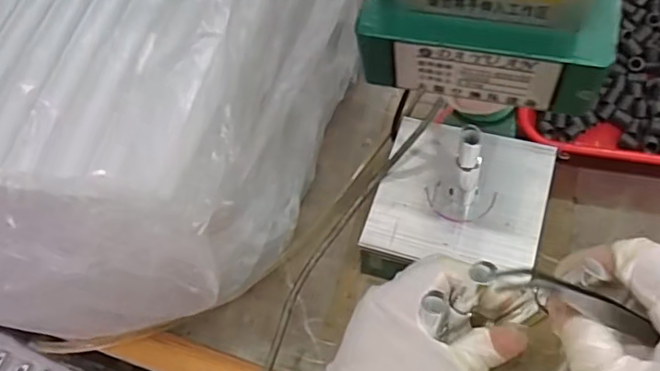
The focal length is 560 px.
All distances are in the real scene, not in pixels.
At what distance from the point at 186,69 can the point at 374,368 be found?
20.6 centimetres

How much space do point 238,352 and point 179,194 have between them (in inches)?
7.38

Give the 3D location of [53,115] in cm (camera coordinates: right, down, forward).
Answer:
(-17.5, -4.4, 35.4)

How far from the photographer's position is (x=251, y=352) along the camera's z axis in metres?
0.437

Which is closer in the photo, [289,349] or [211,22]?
[211,22]

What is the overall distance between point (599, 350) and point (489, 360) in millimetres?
69

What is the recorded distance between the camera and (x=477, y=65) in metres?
0.224

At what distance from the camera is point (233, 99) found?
1.018 ft

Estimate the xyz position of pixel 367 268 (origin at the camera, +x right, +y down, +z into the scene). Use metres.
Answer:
(0.028, 0.062, 0.424)

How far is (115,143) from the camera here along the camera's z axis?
1.081 feet

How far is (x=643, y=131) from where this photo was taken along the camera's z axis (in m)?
0.460

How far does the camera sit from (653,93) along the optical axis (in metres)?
0.465

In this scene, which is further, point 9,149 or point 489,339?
point 9,149

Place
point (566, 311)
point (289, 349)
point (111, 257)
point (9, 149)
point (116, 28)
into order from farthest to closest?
point (289, 349), point (116, 28), point (9, 149), point (111, 257), point (566, 311)

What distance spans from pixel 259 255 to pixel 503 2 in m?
0.262

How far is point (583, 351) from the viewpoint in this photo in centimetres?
23.7

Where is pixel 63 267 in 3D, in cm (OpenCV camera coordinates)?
(-13.5, 4.1, 28.3)

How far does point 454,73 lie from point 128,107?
0.664 feet

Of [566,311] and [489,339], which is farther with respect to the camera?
[489,339]

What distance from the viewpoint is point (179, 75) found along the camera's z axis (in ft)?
1.119

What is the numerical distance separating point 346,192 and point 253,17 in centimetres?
17.4

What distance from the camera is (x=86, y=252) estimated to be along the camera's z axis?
0.930 ft

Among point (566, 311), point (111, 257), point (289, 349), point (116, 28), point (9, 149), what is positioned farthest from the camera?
point (289, 349)
